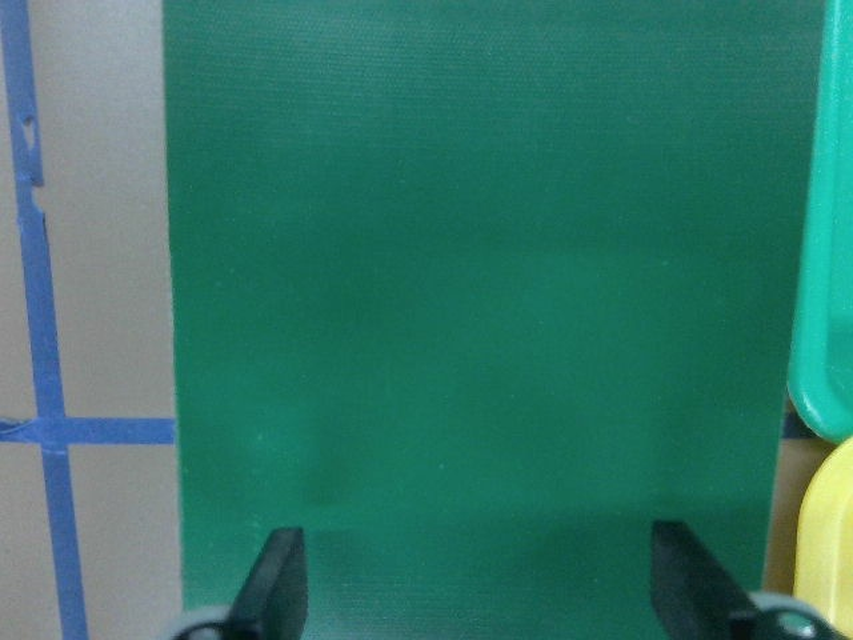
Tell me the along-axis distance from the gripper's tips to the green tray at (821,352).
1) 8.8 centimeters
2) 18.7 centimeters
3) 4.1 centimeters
3) 4.1 centimeters
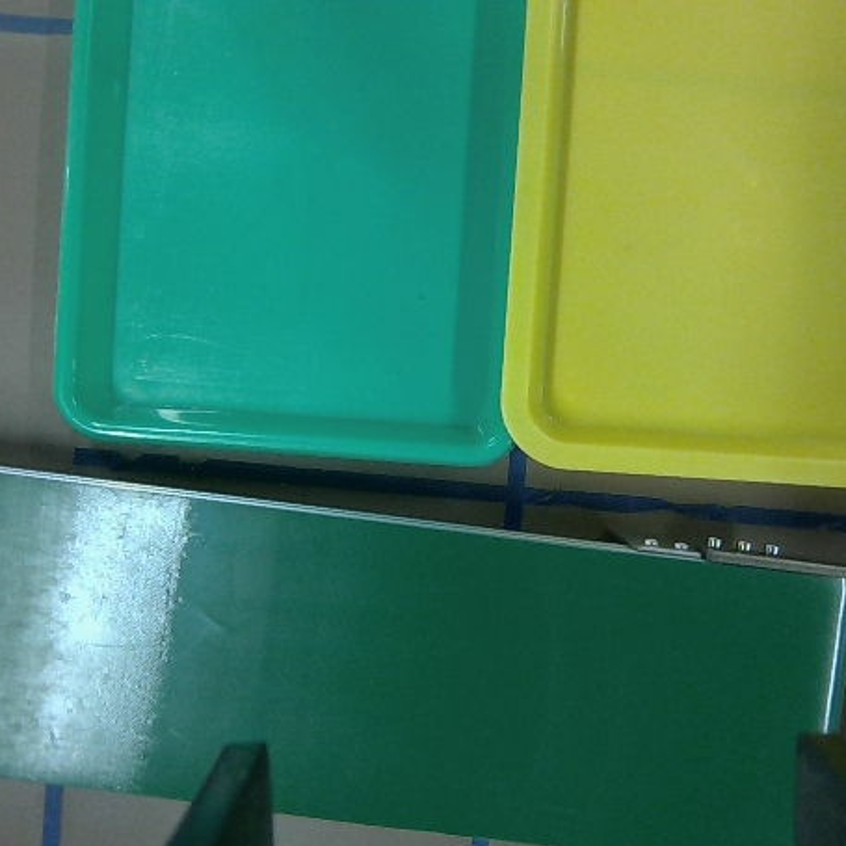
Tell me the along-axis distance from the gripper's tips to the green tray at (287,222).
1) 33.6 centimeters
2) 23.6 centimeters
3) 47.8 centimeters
1) 33.6 centimeters
